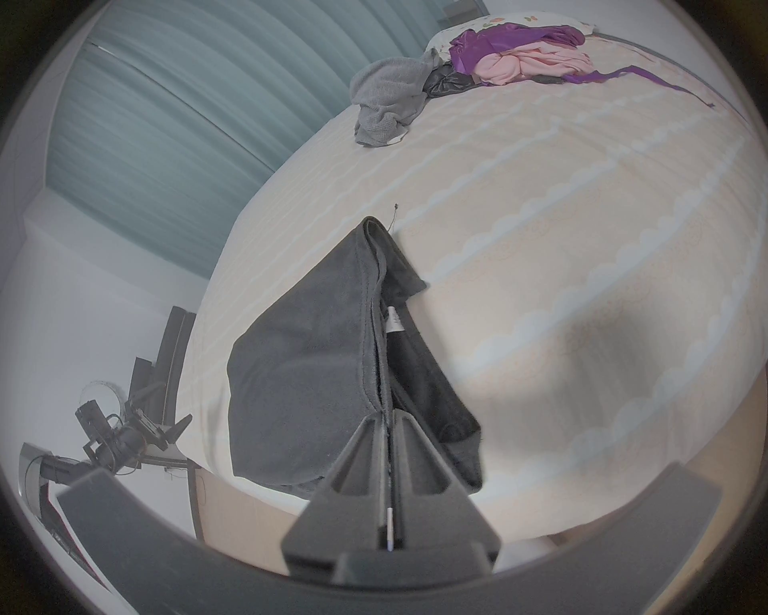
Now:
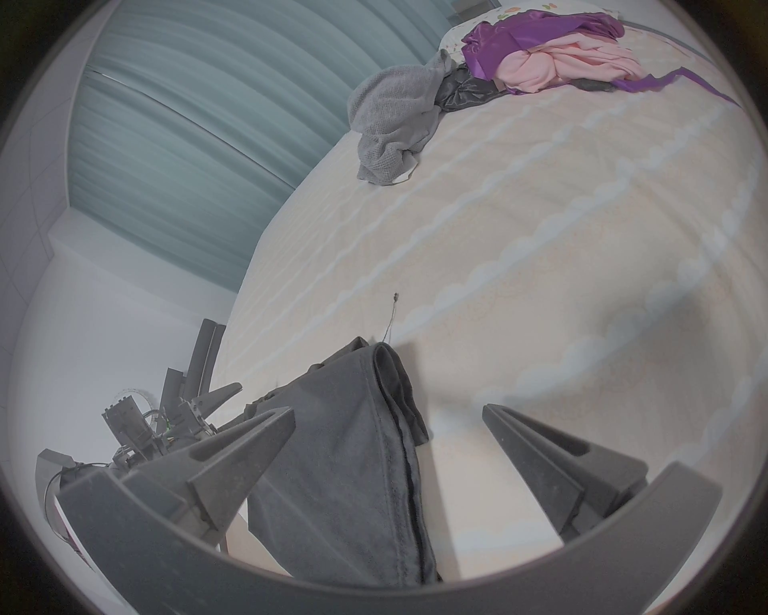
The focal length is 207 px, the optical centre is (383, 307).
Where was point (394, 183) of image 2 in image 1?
[388, 144]
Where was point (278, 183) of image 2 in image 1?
[261, 166]
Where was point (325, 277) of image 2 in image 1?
[326, 214]
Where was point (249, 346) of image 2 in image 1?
[235, 300]
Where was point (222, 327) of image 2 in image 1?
[192, 314]
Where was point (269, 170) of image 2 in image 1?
[252, 153]
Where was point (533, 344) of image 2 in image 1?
[499, 205]
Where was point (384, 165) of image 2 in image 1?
[382, 128]
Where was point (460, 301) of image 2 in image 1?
[446, 196]
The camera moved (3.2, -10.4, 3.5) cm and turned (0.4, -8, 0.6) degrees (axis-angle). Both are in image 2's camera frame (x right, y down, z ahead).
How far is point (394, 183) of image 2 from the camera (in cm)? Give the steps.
In image 1: (388, 144)
Lens distortion: too large to triangulate
Depth ≈ 26.4 cm
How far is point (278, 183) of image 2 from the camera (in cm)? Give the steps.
In image 1: (261, 166)
Lens distortion: too large to triangulate
Depth ≈ 130.2 cm
